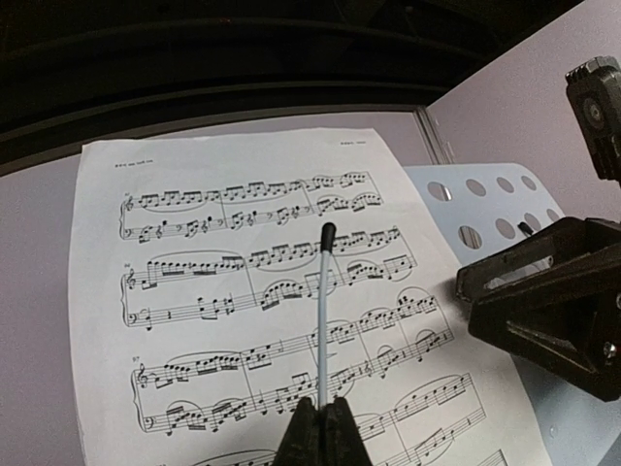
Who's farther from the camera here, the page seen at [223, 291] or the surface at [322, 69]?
surface at [322, 69]
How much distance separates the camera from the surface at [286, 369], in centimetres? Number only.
13.9
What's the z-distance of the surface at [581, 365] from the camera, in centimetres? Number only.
9.7
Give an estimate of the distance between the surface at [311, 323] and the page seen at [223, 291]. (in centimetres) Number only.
4.6
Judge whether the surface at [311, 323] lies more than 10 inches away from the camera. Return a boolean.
false
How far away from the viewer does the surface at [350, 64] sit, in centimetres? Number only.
250.0
